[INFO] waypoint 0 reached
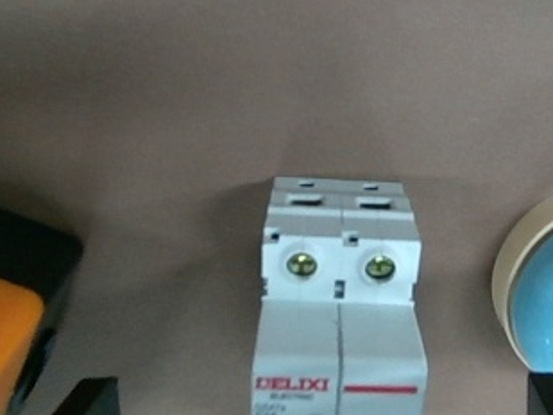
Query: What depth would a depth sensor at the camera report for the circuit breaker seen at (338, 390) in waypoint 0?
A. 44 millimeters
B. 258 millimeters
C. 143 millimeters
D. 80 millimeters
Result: C
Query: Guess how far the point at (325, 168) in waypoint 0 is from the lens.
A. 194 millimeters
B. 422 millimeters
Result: A
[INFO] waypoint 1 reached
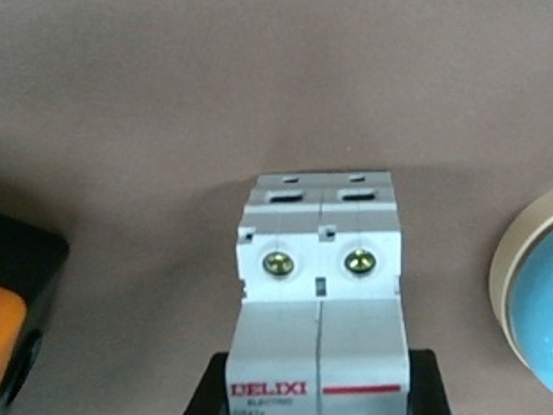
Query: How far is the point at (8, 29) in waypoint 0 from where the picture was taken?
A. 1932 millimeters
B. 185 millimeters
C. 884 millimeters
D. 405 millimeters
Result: B
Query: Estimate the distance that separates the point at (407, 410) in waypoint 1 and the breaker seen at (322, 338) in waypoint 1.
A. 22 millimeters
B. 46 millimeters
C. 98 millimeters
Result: A
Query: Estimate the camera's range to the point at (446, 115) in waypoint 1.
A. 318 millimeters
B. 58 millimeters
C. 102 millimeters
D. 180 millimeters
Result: D
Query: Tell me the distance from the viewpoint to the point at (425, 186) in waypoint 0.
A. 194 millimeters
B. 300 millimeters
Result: A
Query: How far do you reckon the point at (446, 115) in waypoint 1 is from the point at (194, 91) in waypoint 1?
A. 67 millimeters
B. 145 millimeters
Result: A
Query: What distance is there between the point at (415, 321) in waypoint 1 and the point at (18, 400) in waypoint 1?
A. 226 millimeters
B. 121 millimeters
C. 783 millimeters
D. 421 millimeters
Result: B
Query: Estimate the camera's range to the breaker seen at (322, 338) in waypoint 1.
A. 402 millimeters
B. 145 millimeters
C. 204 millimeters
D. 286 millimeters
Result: B
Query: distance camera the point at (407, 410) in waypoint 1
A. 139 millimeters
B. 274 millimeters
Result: A
